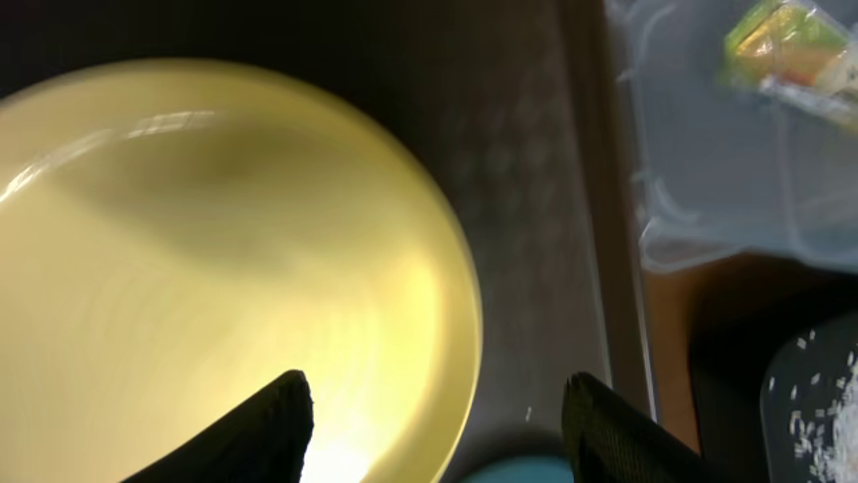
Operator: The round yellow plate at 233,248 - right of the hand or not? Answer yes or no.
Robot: no
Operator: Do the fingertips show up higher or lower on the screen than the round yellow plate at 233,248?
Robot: lower
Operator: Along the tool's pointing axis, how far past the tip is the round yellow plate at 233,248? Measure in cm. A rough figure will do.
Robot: 7 cm
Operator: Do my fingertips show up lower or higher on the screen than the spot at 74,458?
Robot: higher
